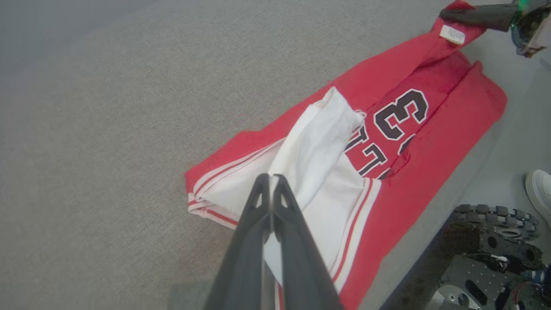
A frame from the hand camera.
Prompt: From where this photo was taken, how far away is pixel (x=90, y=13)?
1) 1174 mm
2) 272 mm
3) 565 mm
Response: 2)

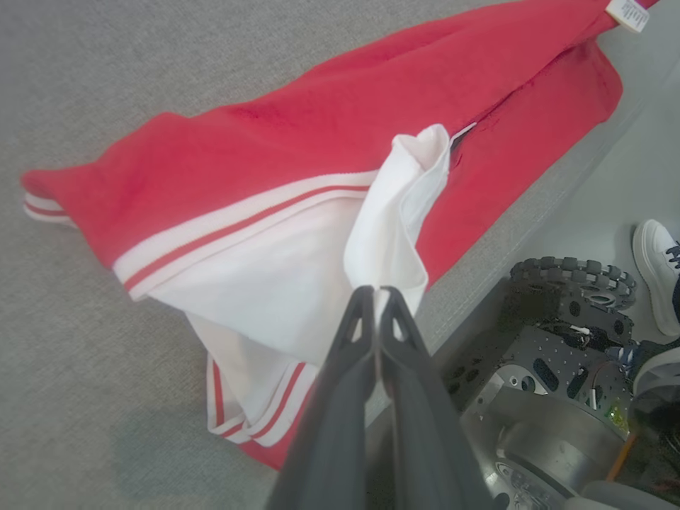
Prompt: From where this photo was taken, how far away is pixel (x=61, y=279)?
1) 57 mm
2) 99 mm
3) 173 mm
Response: 3)

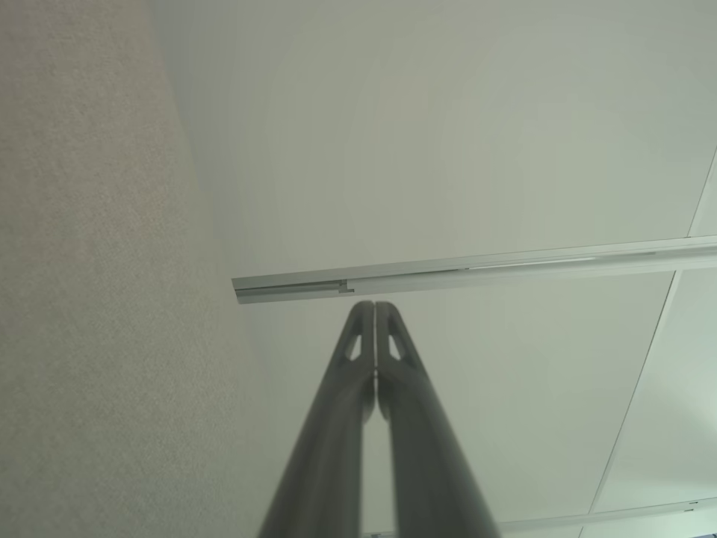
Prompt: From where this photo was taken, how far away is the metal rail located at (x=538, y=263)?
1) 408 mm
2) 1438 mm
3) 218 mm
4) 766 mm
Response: 4)

